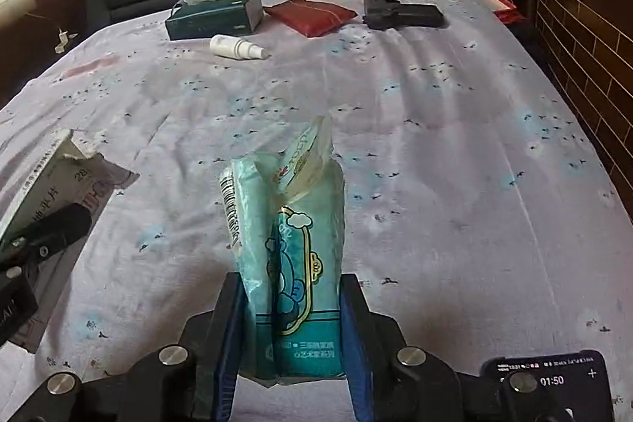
Leaving out the nearer of the tissue pack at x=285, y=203 and the red pouch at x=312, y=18 to the camera, is the red pouch the one left?
Yes

With y pointing up, when moving the mouse from the red pouch to the tissue pack, is the vertical offset negative or positive?
Negative

